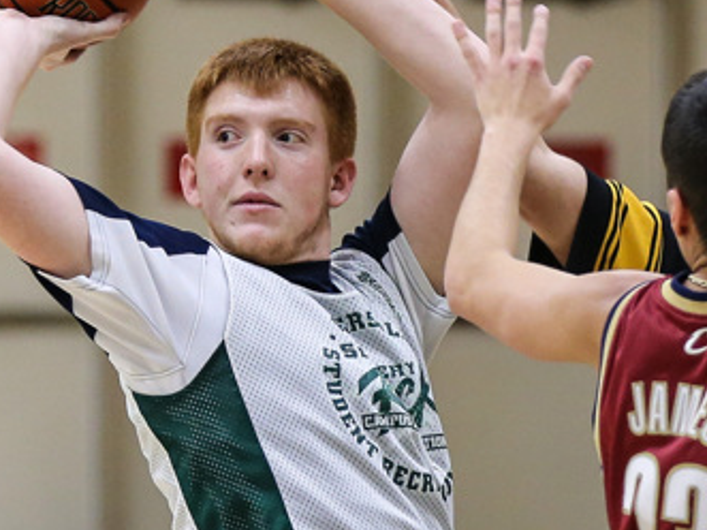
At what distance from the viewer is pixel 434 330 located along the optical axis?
6801mm

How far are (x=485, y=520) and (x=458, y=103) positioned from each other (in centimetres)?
1354

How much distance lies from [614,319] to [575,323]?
13 cm

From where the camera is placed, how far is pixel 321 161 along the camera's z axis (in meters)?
6.39

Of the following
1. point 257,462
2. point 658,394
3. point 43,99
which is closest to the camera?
point 658,394

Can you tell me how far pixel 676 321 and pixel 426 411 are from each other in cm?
141

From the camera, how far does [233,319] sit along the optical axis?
19.9 feet

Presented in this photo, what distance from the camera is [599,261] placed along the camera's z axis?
22.9 ft

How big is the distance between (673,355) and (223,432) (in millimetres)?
1159

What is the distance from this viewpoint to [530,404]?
20.1m

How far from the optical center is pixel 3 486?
1994 cm

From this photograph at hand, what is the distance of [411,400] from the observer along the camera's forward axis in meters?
6.30

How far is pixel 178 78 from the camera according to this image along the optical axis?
787 inches

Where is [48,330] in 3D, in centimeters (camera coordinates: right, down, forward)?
(-148, 32, 1998)

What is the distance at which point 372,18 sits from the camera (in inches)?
252

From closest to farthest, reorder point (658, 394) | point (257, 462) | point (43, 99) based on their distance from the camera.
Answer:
point (658, 394), point (257, 462), point (43, 99)

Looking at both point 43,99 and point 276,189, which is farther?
point 43,99

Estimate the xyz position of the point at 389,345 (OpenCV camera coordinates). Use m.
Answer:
(0.06, 0.12, 6.36)

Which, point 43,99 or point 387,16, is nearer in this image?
point 387,16

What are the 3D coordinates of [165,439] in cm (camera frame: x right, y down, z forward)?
(-28, 26, 605)

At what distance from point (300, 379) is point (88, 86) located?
13932 mm

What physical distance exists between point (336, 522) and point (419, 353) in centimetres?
71
